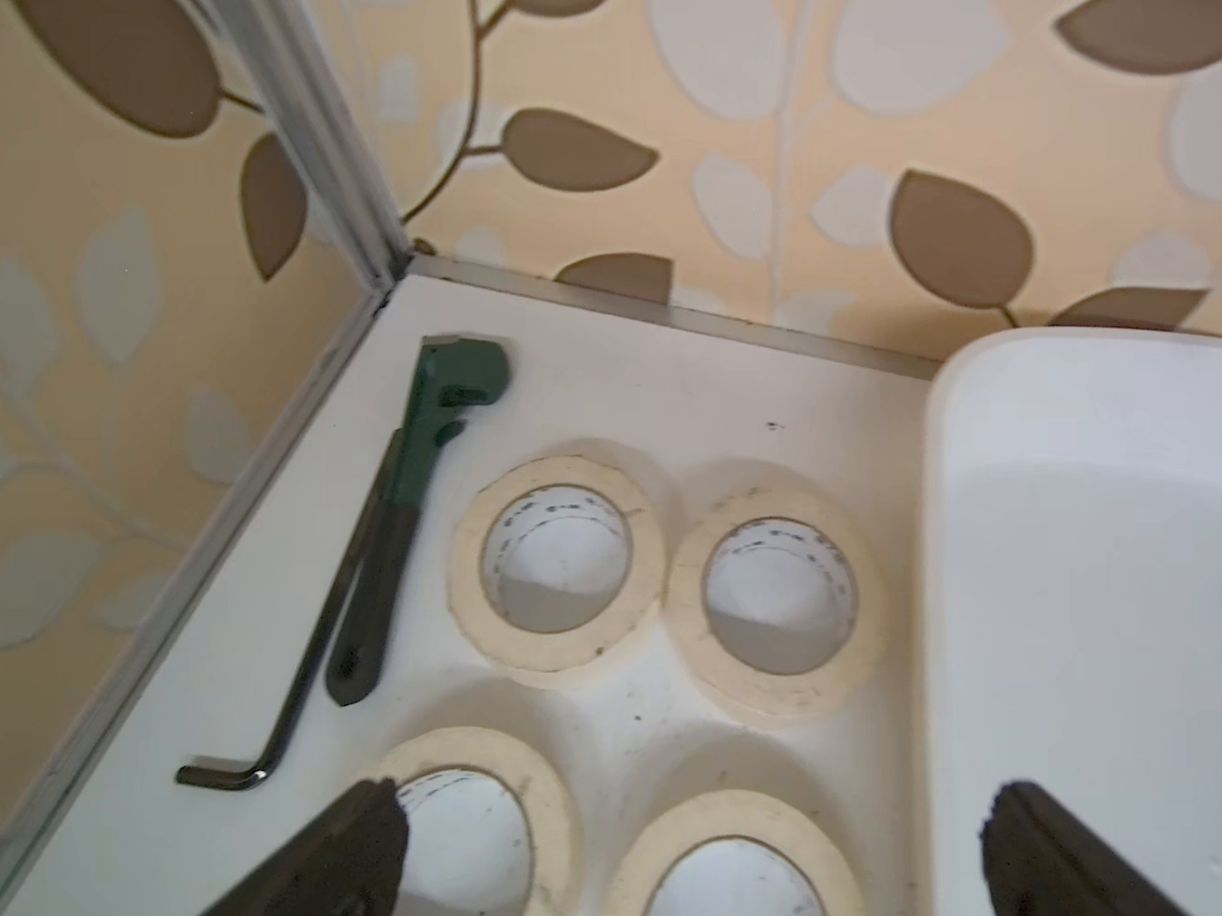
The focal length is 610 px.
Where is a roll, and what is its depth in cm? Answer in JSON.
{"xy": [551, 491], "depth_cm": 34.6}
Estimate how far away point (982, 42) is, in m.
0.294
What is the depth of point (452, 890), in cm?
28.2
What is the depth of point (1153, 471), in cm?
38.5
